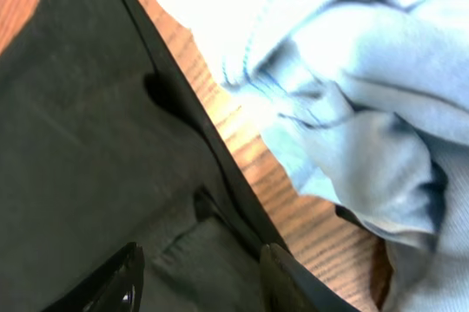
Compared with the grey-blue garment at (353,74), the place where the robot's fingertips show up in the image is lower.
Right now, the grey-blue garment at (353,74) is 7 cm from the gripper tips.
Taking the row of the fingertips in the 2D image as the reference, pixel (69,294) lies below it.
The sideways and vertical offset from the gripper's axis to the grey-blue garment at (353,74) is 4 cm right and 6 cm up.
